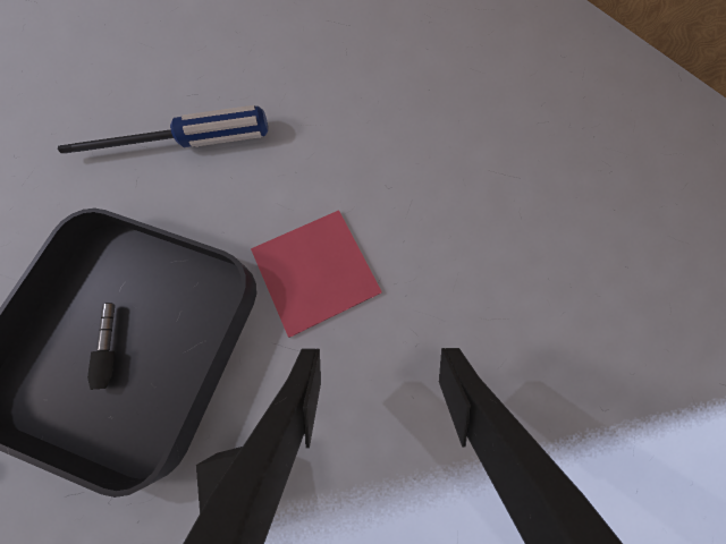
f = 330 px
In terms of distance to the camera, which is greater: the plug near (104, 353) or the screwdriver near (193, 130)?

The screwdriver

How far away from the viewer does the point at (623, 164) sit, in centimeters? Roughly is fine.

25 cm

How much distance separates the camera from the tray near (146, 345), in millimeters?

206 mm

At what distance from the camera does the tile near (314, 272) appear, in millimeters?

221 mm

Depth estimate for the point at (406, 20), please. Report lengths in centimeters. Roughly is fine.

29 cm

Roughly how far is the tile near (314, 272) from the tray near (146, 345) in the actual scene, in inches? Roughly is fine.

4 in

